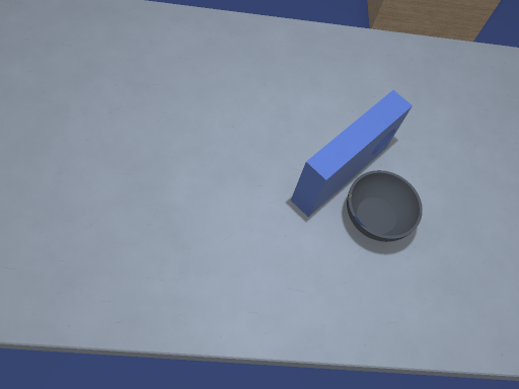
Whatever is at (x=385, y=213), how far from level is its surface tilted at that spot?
0°

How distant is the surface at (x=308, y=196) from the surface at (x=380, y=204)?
13.4 cm

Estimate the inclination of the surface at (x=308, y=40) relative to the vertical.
90°

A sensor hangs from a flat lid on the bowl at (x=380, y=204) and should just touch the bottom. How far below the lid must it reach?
4.1 cm

